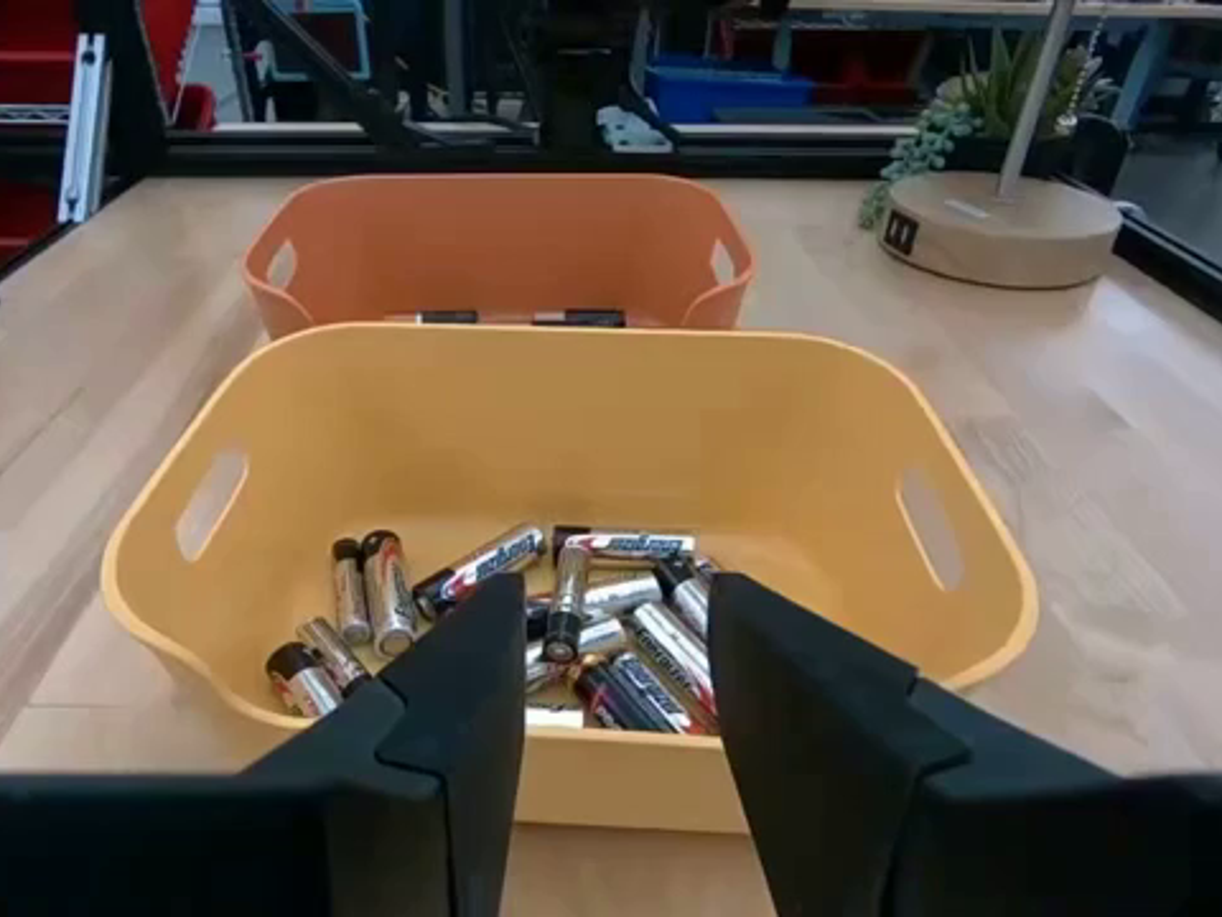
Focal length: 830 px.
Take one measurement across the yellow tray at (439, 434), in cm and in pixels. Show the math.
Real span ≈ 20.7 cm
Edges: (107, 555), (971, 476)
Span in the image = √((971 − 107)² + (555 − 476)²) = 868 px
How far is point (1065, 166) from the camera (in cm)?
60.5
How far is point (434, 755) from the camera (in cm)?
6.1
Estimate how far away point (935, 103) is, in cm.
61.4
